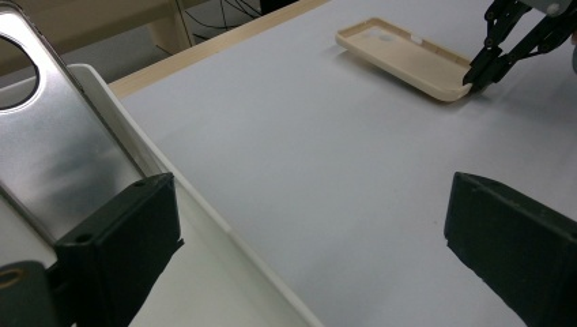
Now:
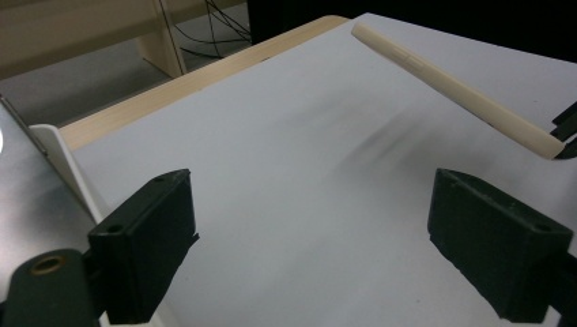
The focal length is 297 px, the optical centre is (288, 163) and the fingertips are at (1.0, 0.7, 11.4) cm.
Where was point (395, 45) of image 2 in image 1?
out of view
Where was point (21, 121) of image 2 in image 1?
[60, 60]
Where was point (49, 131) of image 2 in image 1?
[86, 69]
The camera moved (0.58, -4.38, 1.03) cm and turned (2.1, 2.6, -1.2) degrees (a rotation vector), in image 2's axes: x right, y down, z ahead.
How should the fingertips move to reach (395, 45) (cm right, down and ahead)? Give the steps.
Same point in image 1: out of view, so can't triangulate
Depth ~ 21.6 cm
Right of the camera ~ 7.9 cm
Down from the camera ~ -8.7 cm
Offset = (right, down, depth) - fingertips = (7.9, -8.7, 21.6) - (1.0, 0.7, 11.4) = (6.9, -9.4, 10.2) cm
If I closed now, would that point be between the fingertips? no
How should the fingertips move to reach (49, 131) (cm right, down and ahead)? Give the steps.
Same point in image 1: (86, 69)
Lens distortion: small
Without the rotation = (86, 69) rotated by (-2.1, -2.6, 1.2) degrees = (70, 74)
Parallax in y = 74 - 131 = -57 px
Pixels from centre = 74 - 163 = -89 px
Depth = (focal length * move down - pixels from centre * move ahead) / parallax = (297 * (-4.38) - (-89) * 1.03) / (-57) = (-1300.86 - (-91.67)) / (-57) = -1209.19 / (-57) = 21.2 cm
Right of the camera ~ -17.3 cm
Down from the camera ~ -2.3 cm
Offset = (right, down, depth) - fingertips = (-17.3, -2.3, 21.2) - (1.0, 0.7, 11.4) = (-18.3, -3.0, 9.8) cm
If I closed now, would that point be between the fingertips? no
